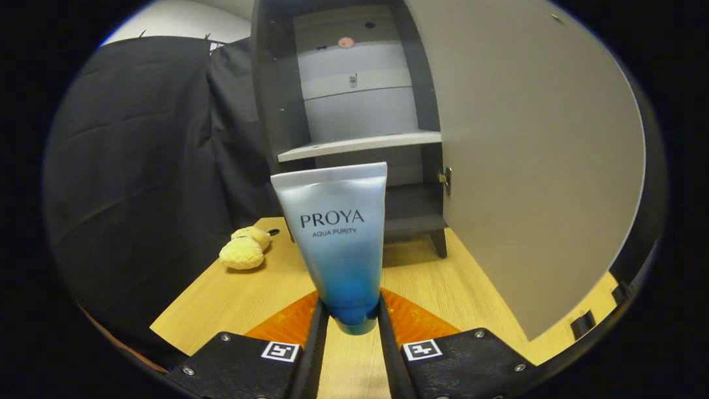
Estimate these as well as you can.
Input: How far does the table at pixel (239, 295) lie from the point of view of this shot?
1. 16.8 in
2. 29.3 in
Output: 1. 16.8 in
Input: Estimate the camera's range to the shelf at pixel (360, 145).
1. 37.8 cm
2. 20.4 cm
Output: 1. 37.8 cm
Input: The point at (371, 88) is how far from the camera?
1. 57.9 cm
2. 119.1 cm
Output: 1. 57.9 cm
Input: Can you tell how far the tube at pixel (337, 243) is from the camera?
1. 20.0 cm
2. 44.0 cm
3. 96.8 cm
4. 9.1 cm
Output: 4. 9.1 cm
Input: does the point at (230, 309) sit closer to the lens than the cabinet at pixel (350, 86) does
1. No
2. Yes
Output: 2. Yes
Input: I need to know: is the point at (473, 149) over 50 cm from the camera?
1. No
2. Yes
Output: 1. No
